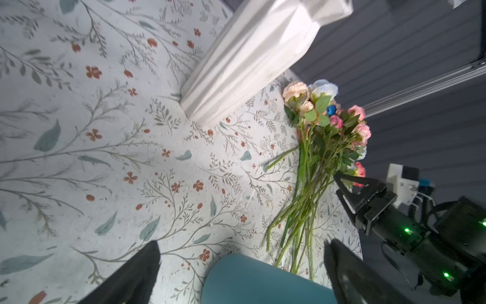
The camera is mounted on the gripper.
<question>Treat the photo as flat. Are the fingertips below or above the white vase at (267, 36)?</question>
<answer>Below</answer>
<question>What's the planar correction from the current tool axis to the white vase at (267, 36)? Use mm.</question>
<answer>Right 25 mm / up 107 mm</answer>
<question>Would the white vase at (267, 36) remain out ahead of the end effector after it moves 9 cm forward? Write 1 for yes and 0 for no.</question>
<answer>1</answer>
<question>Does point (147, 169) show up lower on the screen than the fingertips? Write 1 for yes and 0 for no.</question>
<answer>0</answer>
